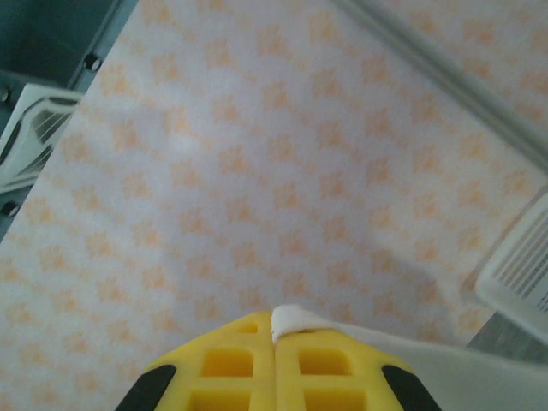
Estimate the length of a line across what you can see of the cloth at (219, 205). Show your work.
Real size ≈ 97.9 cm
Opposite edges: (23, 205), (525, 205)
Apparent size = 525 − 23 = 502 px
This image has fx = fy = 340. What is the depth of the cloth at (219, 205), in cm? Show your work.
Depth = focal length × real size / apparent size = 340 × 97.9 / 502 = 66.3 cm
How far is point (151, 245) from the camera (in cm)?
64.7
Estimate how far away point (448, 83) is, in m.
0.594
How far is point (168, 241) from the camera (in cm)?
64.8
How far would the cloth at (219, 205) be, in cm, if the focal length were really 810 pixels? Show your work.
Depth = focal length × real size / apparent size = 810 × 97.9 / 502 = 158.0 cm
